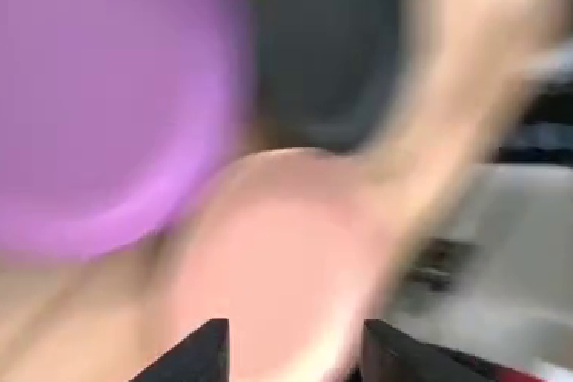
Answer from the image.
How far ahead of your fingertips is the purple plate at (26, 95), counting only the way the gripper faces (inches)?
6.3in
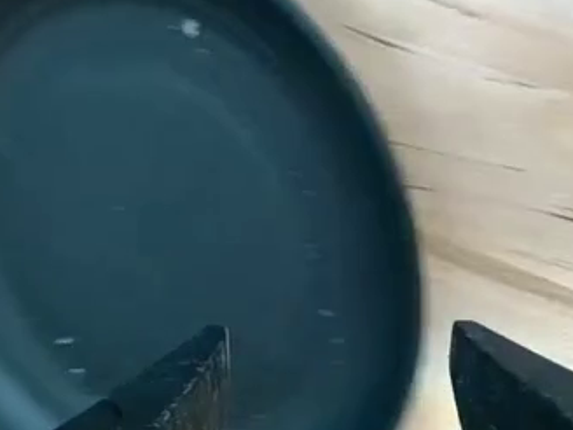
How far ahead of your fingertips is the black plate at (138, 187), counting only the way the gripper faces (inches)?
3.0in
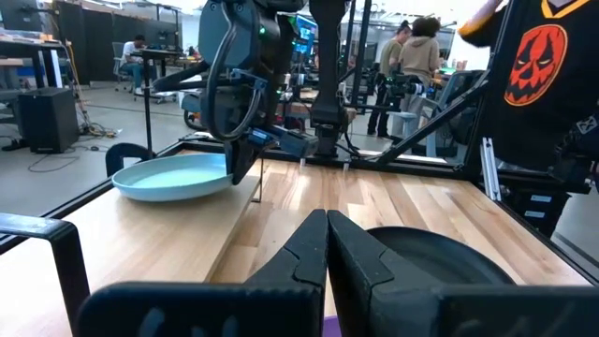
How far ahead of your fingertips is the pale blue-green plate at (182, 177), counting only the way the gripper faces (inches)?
13.4in
